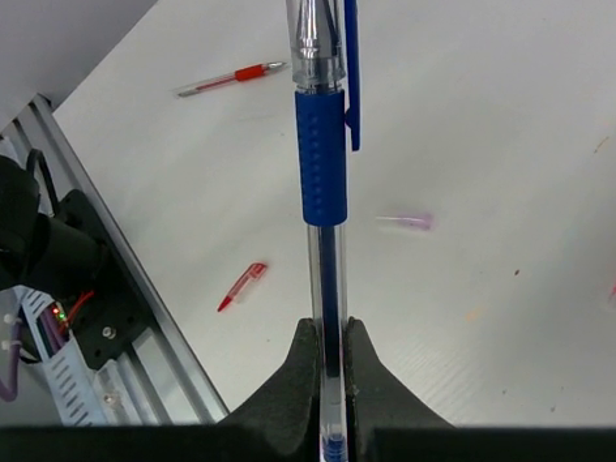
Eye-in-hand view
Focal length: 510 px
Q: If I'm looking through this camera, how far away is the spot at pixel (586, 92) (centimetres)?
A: 33.0
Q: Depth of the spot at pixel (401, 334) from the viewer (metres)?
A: 0.323
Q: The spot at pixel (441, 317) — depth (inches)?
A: 12.4
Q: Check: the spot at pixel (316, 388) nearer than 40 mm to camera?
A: No
